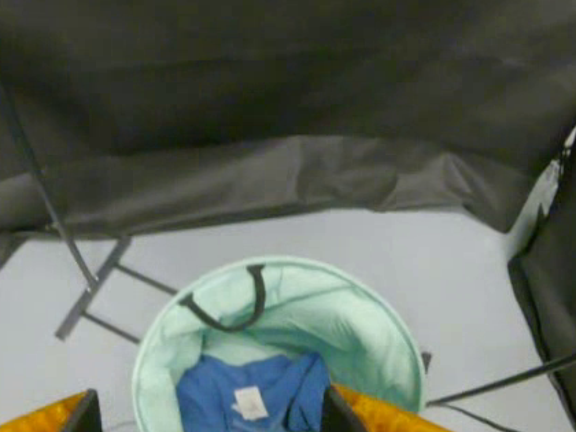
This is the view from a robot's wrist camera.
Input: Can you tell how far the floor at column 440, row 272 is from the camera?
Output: 109 cm
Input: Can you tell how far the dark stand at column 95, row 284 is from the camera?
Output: 98 cm
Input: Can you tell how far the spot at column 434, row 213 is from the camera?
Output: 118 cm
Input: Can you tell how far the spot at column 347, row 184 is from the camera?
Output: 106 cm
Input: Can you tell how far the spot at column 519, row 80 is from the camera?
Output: 75 cm
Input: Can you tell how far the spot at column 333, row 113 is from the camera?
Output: 82 cm
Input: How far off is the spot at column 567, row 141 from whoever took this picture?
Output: 90 cm
